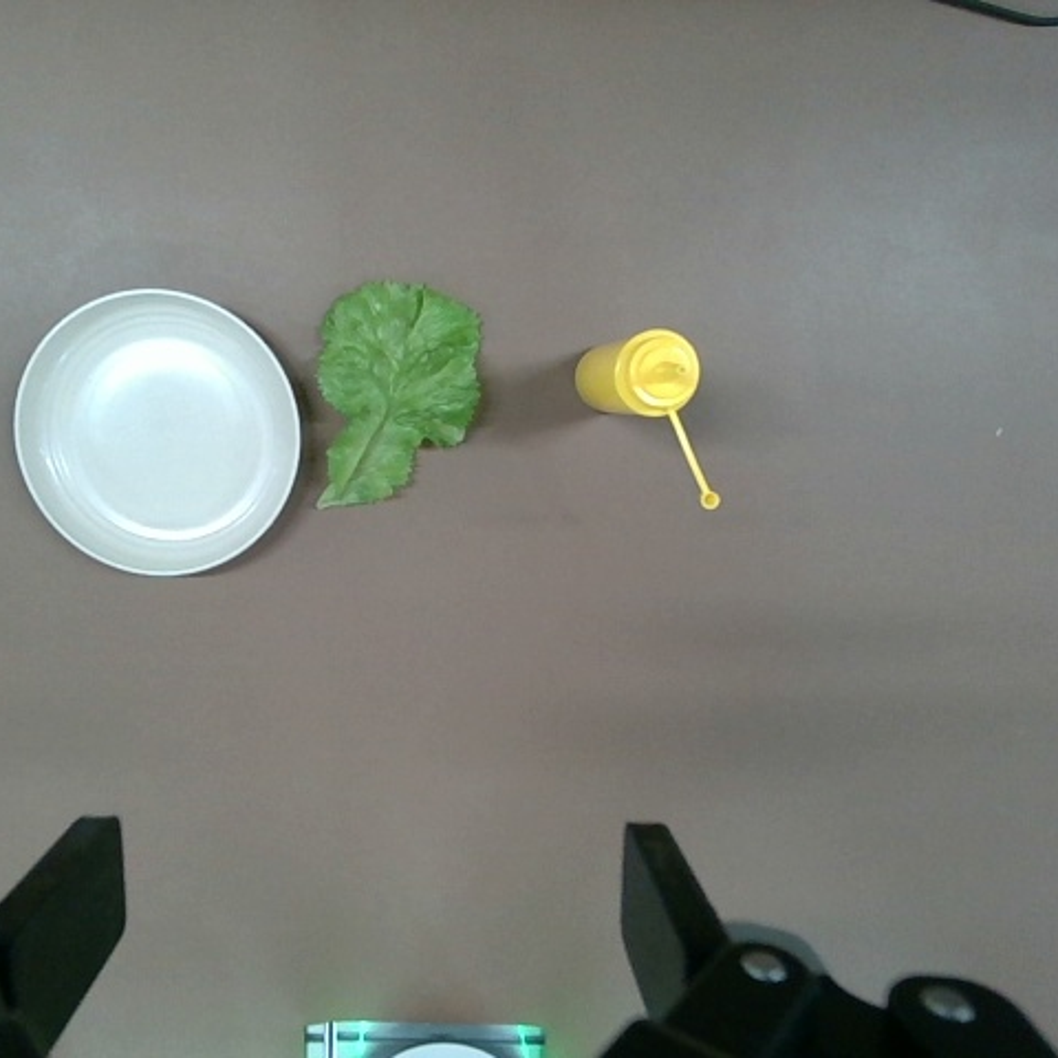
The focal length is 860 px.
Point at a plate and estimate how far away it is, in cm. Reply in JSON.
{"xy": [155, 406], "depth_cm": 60.8}
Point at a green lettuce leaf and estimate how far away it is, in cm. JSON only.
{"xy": [400, 340], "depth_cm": 58.6}
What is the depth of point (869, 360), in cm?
60.6
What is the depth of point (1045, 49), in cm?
57.1
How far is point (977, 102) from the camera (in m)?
0.577
